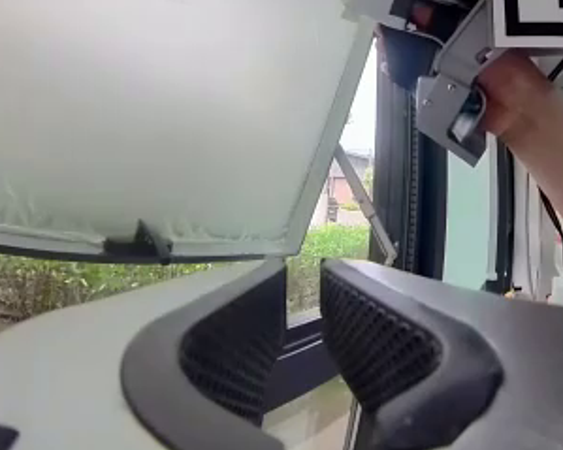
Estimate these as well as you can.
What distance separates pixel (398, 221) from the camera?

approximately 57.4 centimetres

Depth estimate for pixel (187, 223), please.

approximately 57.1 centimetres

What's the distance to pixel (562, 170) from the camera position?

approximately 16.6 centimetres

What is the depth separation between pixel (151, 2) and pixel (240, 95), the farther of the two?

approximately 17.6 centimetres

